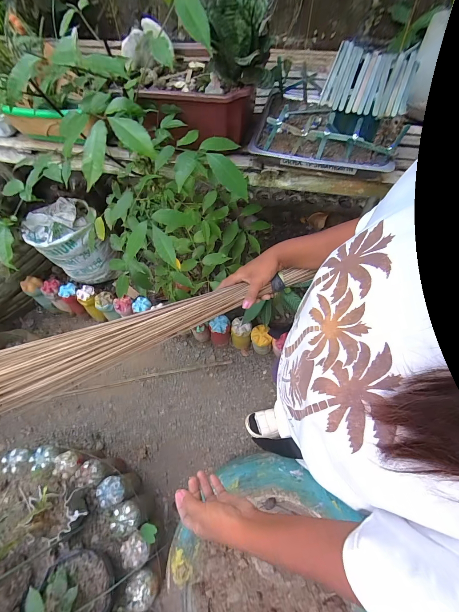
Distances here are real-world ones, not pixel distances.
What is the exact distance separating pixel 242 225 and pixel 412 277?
1.976 ft

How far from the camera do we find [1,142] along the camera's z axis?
76.4cm

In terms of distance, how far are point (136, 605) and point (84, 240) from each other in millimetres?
1201

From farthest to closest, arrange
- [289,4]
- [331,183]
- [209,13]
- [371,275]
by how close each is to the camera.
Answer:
[289,4]
[331,183]
[209,13]
[371,275]

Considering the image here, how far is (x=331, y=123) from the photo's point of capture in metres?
0.550

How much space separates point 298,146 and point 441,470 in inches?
25.17

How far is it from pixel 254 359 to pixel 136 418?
0.584 m

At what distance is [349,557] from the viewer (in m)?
0.271

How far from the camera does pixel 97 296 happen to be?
121.5 cm

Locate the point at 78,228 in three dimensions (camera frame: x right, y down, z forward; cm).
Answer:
(-61.4, -31.5, 110.2)

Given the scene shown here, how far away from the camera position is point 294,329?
366mm

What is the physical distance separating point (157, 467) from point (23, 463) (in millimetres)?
458

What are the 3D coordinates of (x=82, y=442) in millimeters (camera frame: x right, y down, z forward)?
(-615, 570, 1131)

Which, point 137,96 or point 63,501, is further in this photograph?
point 63,501

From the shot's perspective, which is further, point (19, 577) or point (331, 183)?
point (19, 577)

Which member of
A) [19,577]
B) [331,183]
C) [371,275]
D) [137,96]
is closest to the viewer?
[371,275]

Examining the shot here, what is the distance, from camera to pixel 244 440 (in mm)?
1099

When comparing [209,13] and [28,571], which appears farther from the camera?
[28,571]

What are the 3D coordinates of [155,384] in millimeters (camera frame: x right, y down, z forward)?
(-342, 362, 1244)

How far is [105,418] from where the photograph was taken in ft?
3.902

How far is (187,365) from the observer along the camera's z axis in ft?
4.124

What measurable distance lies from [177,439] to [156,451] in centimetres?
9.4

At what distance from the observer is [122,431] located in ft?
3.846
